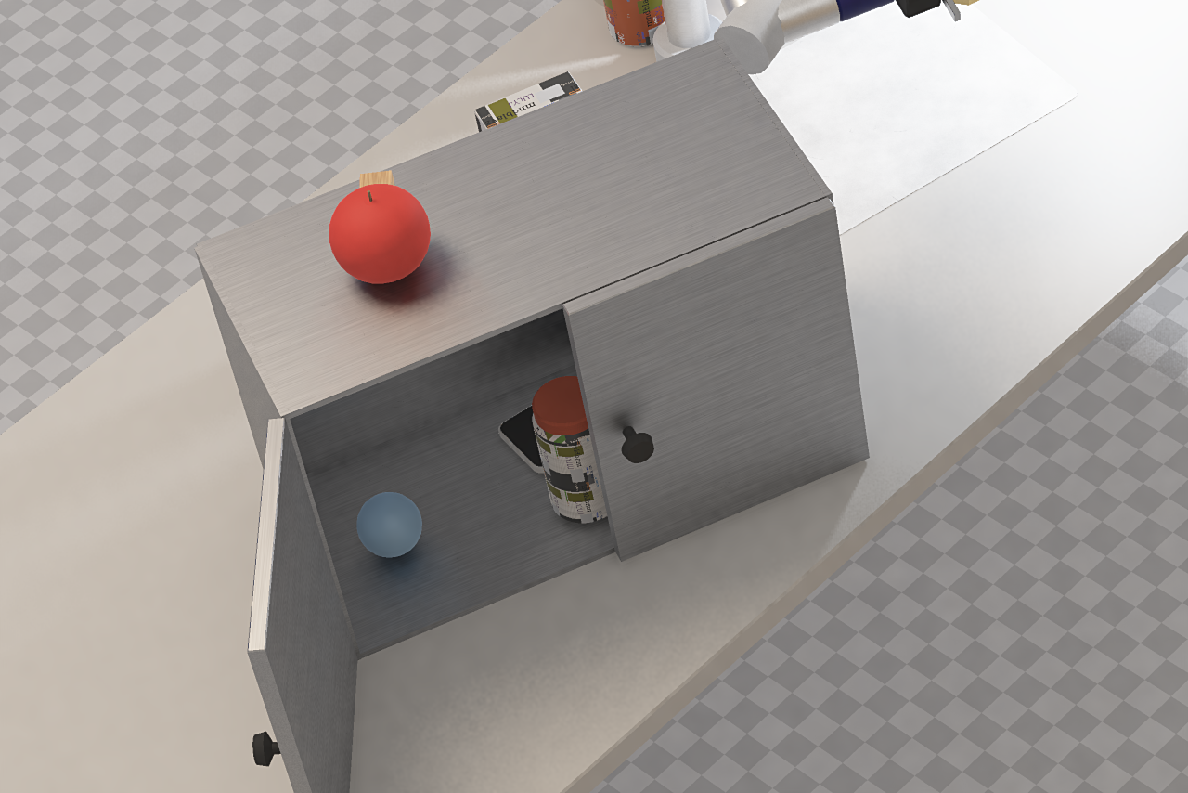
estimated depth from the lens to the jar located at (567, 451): 3.23 metres
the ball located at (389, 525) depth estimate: 3.27 metres
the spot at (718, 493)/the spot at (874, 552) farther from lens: the spot at (874, 552)
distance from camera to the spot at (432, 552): 3.30 metres
